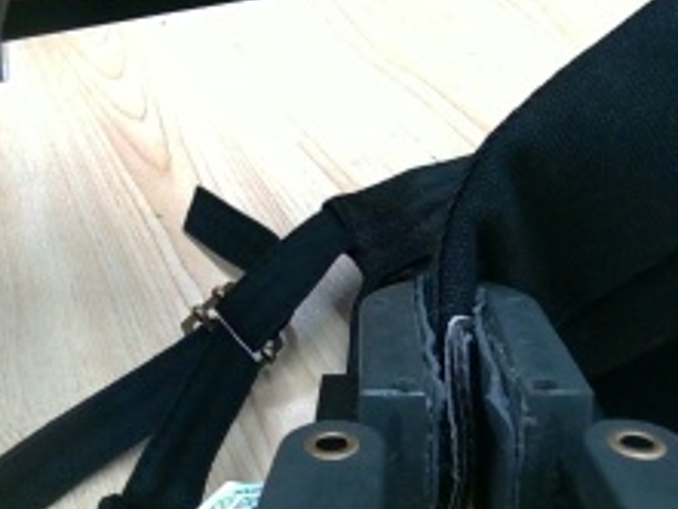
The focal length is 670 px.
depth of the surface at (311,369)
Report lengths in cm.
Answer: 19.4 centimeters.
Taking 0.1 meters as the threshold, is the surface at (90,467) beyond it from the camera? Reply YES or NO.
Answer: YES.
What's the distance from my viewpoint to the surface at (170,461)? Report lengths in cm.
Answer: 16.7 centimeters.
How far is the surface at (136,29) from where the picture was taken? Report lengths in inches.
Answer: 14.1 inches.
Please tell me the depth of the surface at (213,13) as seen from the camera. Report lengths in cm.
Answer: 37.1 centimeters.
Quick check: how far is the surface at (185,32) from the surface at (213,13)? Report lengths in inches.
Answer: 1.0 inches.
